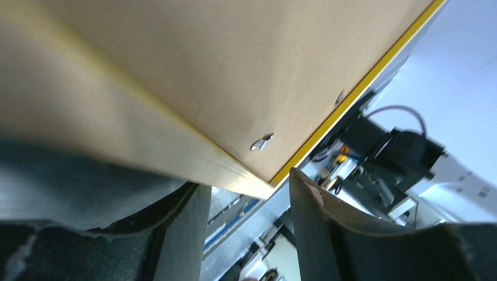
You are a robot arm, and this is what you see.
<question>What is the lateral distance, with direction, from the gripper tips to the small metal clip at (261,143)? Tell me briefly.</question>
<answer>Probably 0.3 inches to the right.</answer>
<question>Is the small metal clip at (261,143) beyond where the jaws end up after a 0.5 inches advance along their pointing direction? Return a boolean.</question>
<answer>True</answer>
